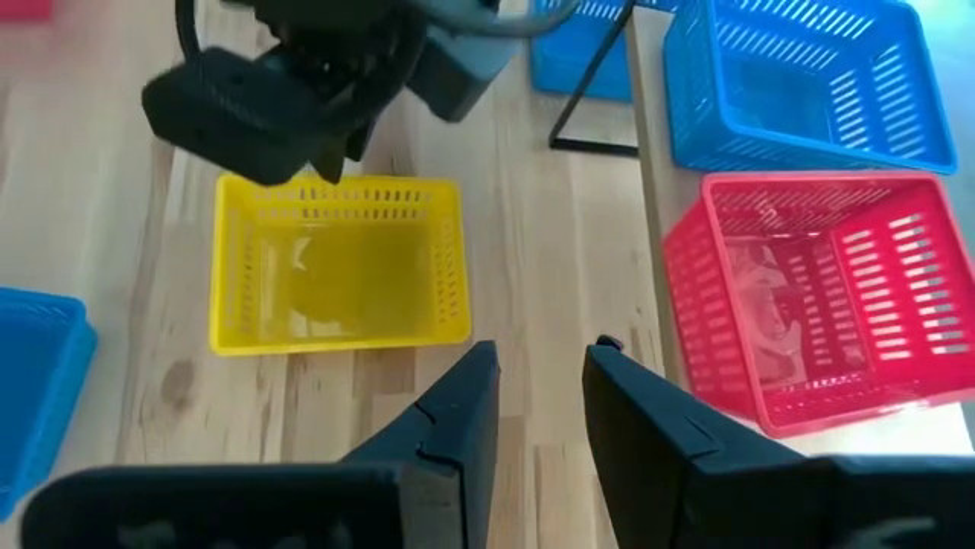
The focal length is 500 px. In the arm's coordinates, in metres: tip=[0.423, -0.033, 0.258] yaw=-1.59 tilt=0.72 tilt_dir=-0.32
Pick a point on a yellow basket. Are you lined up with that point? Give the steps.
Yellow basket: pixel (340, 272)
Going straight down, the gripper lands at: (417, 413)
Gap right in the picture ≈ -0.062 m
Gap up in the picture ≈ 0.099 m
Picture right, in the arm's axes = (cos(yaw), sin(yaw)) = (cos(-1.59), sin(-1.59)) = (-0.019, -1.000)
Picture up, in the arm's axes = (-sin(yaw), cos(yaw)) = (1.000, -0.019)
Move = gap right × picture right + gap up × picture up = -0.062 × (-0.019, -1.000) + 0.099 × (1.000, -0.019) = (0.100, 0.060) m
Target = tip + move = (0.423, -0.033) + (0.100, 0.060) = (0.523, 0.027) m
Distance to move = √(0.100² + 0.060²) = 0.117 m
Lined up (within 0.02 m)? 0.117 ≥ 0.02, so no
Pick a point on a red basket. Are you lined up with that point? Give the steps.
Red basket: pixel (820, 269)
Going straight down, the gripper lands at: (417, 413)
Gap right in the picture ≈ 0.231 m
Gap up in the picture ≈ 0.085 m
Picture right, in the arm's axes = (cos(yaw), sin(yaw)) = (cos(-1.59), sin(-1.59)) = (-0.019, -1.000)
Picture up, in the arm's axes = (-sin(yaw), cos(yaw)) = (1.000, -0.019)
Move = gap right × picture right + gap up × picture up = 0.231 × (-0.019, -1.000) + 0.085 × (1.000, -0.019) = (0.081, -0.233) m
Target = tip + move = (0.423, -0.033) + (0.081, -0.233) = (0.504, -0.266) m
Distance to move = √(0.081² + (-0.233)²) = 0.247 m
Lined up (within 0.02 m)? 0.247 ≥ 0.02, so no
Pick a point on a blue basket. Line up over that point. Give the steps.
Blue basket: pixel (803, 86)
Going straight down, the gripper lands at: (417, 413)
Gap right in the picture ≈ 0.242 m
Gap up in the picture ≈ 0.220 m
Picture right, in the arm's axes = (cos(yaw), sin(yaw)) = (cos(-1.59), sin(-1.59)) = (-0.019, -1.000)
Picture up, in the arm's axes = (-sin(yaw), cos(yaw)) = (1.000, -0.019)
Move = gap right × picture right + gap up × picture up = 0.242 × (-0.019, -1.000) + 0.220 × (1.000, -0.019) = (0.215, -0.246) m
Target = tip + move = (0.423, -0.033) + (0.215, -0.246) = (0.638, -0.279) m
Distance to move = √(0.215² + (-0.246)²) = 0.327 m
Already lined up (within 0.02 m)? 0.327 ≥ 0.02, so no
